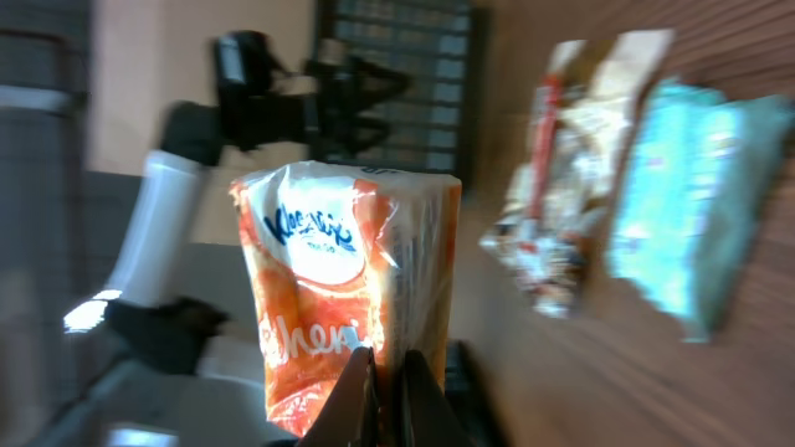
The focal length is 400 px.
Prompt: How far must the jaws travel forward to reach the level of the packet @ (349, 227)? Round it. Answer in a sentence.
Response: The forward distance from the fingertips along the approach axis to the packet @ (349, 227) is 0.01 m.

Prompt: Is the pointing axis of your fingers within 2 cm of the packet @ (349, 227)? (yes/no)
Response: no

